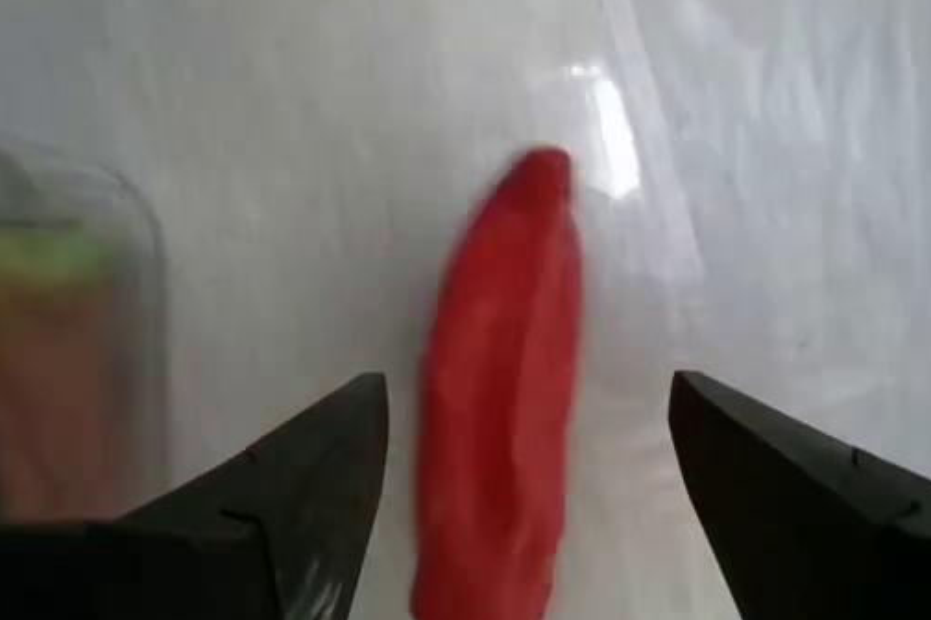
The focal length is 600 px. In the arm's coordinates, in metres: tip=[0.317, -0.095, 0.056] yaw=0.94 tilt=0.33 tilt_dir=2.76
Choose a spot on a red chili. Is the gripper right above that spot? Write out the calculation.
Red chili: pixel (501, 351)
Where the gripper would land: (525, 376)
Error right in the picture ≈ -0.005 m
Error up in the picture ≈ 0.005 m
Picture right, in the arm's axes = (cos(yaw), sin(yaw)) = (cos(0.94), sin(0.94)) = (0.590, 0.808)
Picture up, in the arm's axes = (-sin(yaw), cos(yaw)) = (-0.808, 0.590)
Move = error right × picture right + error up × picture up = -0.005 × (0.590, 0.808) + 0.005 × (-0.808, 0.590) = (-0.007, -0.001) m
Target = tip + move = (0.317, -0.095) + (-0.007, -0.001) = (0.310, -0.096) m
Distance to move = √((-0.007)² + (-0.001)²) = 0.007 m
Lined up (within 0.02 m)? 0.007 < 0.02, so yes
